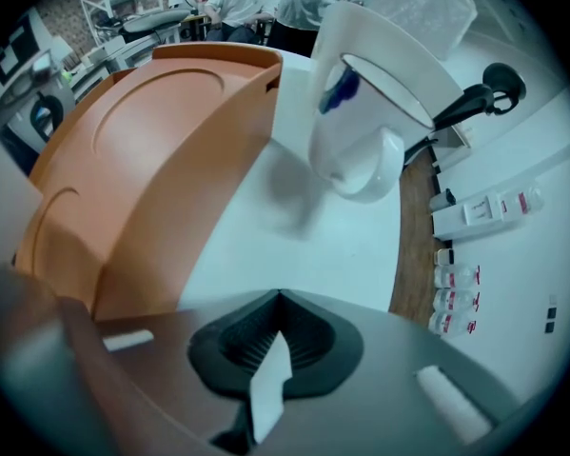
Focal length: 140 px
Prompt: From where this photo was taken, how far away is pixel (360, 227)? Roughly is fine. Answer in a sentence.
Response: That's 141 mm.

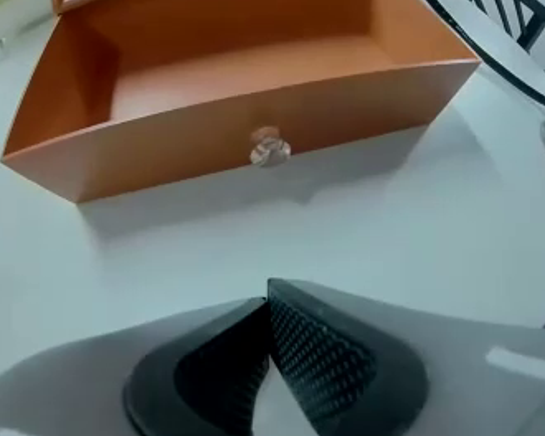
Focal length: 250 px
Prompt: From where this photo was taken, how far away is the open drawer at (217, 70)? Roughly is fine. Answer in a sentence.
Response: That's 187 mm.

